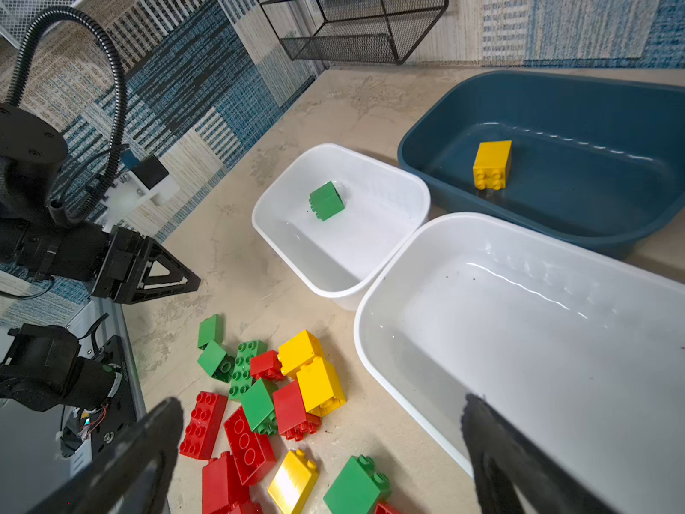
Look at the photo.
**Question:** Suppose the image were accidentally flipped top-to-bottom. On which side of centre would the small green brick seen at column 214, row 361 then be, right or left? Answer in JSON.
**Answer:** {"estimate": "left"}

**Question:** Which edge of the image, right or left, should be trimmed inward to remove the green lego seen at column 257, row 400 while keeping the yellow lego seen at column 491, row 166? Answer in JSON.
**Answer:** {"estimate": "left"}

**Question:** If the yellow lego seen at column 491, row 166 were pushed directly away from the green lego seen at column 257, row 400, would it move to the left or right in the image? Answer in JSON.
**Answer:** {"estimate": "right"}

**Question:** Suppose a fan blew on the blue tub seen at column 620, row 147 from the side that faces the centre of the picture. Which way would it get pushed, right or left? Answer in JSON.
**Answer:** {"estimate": "right"}

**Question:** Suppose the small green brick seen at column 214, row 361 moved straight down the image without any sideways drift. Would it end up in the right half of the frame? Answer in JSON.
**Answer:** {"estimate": "no"}

